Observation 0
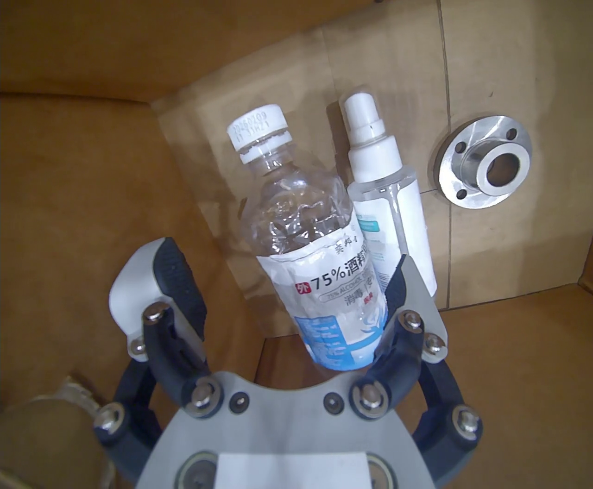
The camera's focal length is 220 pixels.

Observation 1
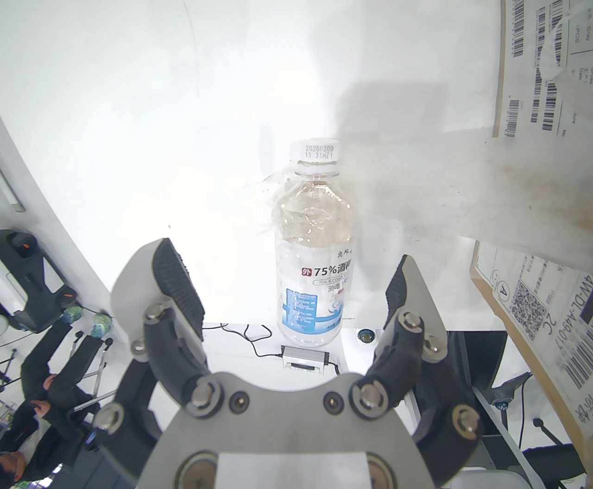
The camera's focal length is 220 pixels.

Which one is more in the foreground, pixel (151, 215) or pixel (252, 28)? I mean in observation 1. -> pixel (252, 28)
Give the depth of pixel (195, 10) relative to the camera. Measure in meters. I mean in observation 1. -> 0.143 metres
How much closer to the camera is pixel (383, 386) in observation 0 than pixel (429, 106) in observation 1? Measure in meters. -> 0.085 metres
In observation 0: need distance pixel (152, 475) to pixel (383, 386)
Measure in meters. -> 0.062 metres
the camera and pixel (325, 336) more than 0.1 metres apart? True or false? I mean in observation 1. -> true
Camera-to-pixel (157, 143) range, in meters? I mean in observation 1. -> 0.201 metres
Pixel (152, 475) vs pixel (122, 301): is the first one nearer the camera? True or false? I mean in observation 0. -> true
